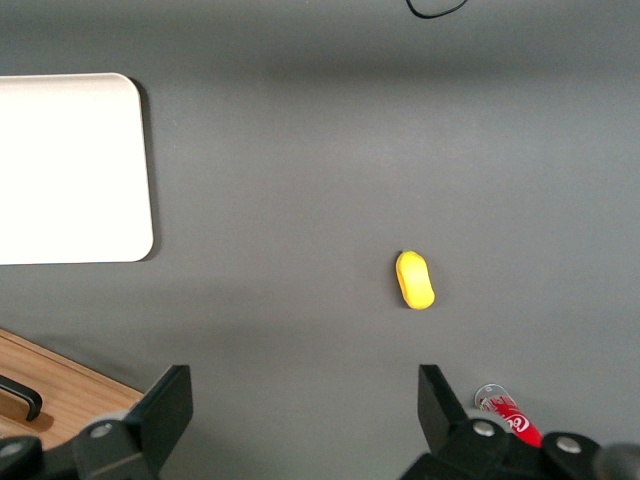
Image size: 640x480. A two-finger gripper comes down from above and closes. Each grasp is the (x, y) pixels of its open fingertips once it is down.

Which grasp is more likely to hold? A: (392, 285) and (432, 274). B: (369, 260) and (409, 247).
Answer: A

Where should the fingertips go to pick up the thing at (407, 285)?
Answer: [[391, 283], [432, 273]]

